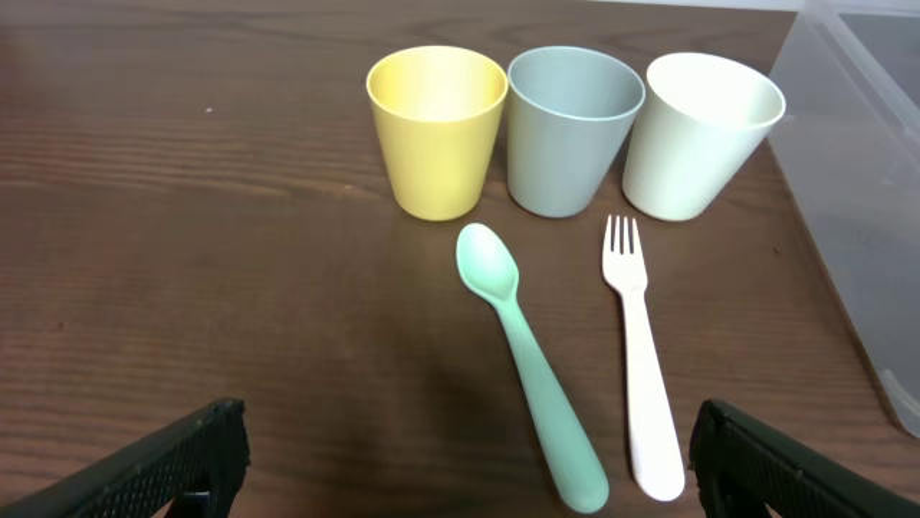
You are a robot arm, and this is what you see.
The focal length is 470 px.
Suppose someone nudged the pale round cup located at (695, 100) closer to the gripper. In the camera's view, would it shift left or right? -> left
With pixel x growing to the right, is the gripper's x-coordinate smaller or larger than the pale round cup's in the camera image? -> smaller
